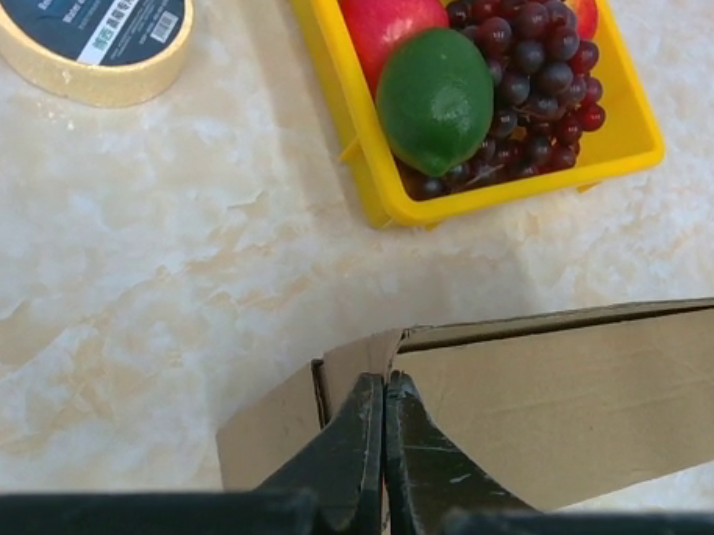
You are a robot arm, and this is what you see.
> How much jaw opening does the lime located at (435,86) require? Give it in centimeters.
Maybe 6.5 centimeters.
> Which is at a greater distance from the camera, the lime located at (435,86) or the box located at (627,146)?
The box sits farther back.
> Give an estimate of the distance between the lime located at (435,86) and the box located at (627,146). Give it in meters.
Close to 0.226 meters.
